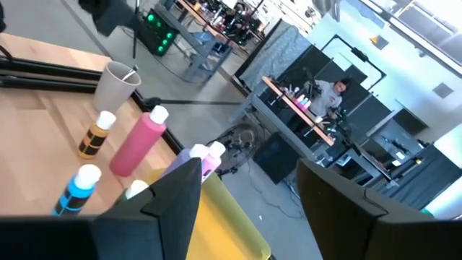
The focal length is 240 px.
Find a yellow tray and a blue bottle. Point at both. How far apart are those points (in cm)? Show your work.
Yellow tray: at (227, 238), depth: about 52.7 cm
Blue bottle: at (81, 187), depth: about 30.7 cm
Gap across the image: about 25.5 cm
Depth gap = 52.7 - 30.7 = 22.0 cm
Total distance = sqrt(gap across the image^2 + depth gap^2) = sqrt(25.5^2 + 22.0^2) = 33.7 cm
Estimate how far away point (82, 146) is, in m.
0.42
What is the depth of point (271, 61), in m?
5.19
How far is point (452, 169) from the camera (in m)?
4.07
